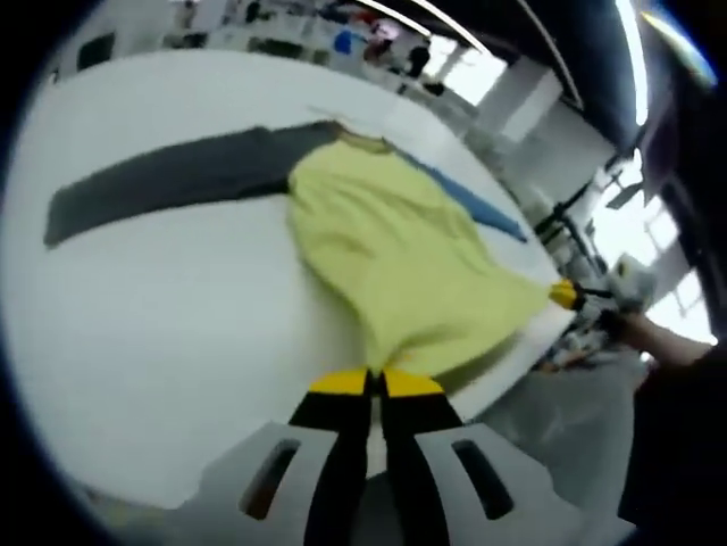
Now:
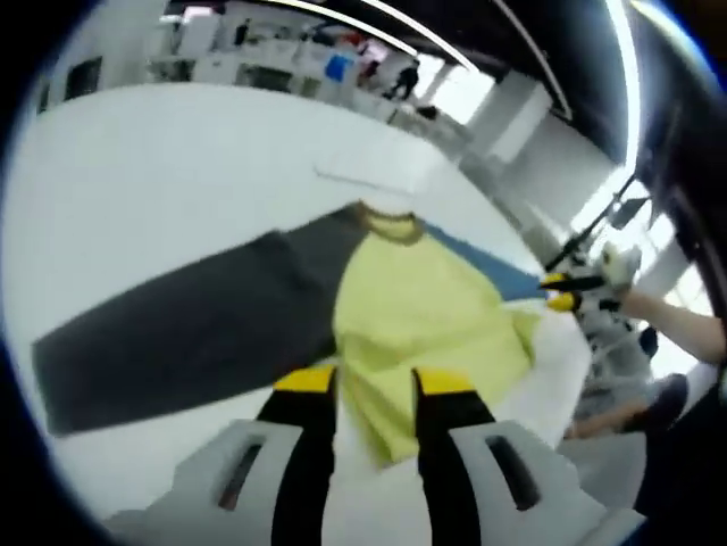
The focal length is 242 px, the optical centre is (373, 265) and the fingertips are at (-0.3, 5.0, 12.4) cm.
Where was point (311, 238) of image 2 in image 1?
[290, 135]
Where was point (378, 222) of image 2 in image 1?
[350, 137]
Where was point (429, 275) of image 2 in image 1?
[394, 179]
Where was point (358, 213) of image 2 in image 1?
[331, 127]
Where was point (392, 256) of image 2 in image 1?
[357, 157]
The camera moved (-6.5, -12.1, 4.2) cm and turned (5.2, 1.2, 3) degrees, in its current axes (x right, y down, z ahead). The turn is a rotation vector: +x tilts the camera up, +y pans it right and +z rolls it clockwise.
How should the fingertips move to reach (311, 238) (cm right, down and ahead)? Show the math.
Same point in image 1: (290, 135)
Lens distortion: too large to triangulate
Estimated depth ≈ 27.2 cm
Right of the camera ≈ -7.1 cm
Down from the camera ≈ -3.2 cm
Offset = (right, down, depth) − fingertips = (-7.1, -3.2, 27.2) − (-0.3, 5.0, 12.4) = (-6.8, -8.2, 14.8) cm
If I closed now, would that point be between the fingertips? no
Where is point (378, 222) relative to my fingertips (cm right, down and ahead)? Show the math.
Same point in image 1: (350, 137)
Lens distortion: too large to triangulate
Estimated depth ≈ 35.7 cm
Right of the camera ≈ 0.8 cm
Down from the camera ≈ -6.5 cm
Offset = (right, down, depth) − fingertips = (0.8, -6.5, 35.7) − (-0.3, 5.0, 12.4) = (1.1, -11.5, 23.3) cm
If I closed now, would that point be between the fingertips? no
